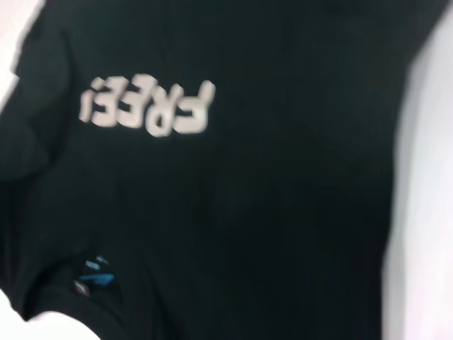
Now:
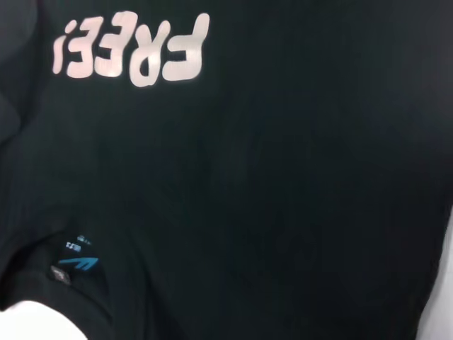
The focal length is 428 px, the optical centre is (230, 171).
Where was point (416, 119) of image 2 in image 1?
[361, 172]
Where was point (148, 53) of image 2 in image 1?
[162, 109]
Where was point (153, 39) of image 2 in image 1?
[166, 98]
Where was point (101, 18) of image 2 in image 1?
[123, 78]
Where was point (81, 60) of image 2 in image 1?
[105, 111]
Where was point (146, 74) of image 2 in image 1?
[161, 126]
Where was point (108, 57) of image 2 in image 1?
[128, 111]
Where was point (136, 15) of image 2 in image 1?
[153, 78]
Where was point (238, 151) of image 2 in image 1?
[231, 191]
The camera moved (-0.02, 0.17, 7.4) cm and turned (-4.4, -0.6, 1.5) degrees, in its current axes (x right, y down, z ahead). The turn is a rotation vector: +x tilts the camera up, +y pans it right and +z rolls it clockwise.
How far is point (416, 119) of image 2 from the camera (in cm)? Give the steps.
Same point in image 1: (361, 172)
Lens distortion: small
With the camera's turn undone = (361, 172) rotated by (4.4, 0.6, -1.5) degrees = (366, 136)
Shift in x = 366 - 416 = -50 px
Pixels from centre = 366 - 230 = 136 px
Depth = (focal length · move right - pixels from centre · move ahead) / shift = (428 · (-0.02) - 136 · 7.4) / (-50) = (-8.56 - 1006.4) / (-50) = -1014.96 / (-50) = 20.3 cm
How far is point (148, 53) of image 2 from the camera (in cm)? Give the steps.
Same point in image 1: (162, 109)
Lens distortion: small
With the camera's turn undone = (162, 109) rotated by (4.4, 0.6, -1.5) degrees = (164, 77)
Shift in y = 77 - 53 = 24 px
Pixels from centre = 77 - 171 = -94 px
Depth = (focal length · move down - pixels from centre · move ahead) / shift = (428 · 0.17 - (-94) · 7.4) / 24 = (72.76 - (-695.6)) / 24 = 768.36 / 24 = 32.0 cm
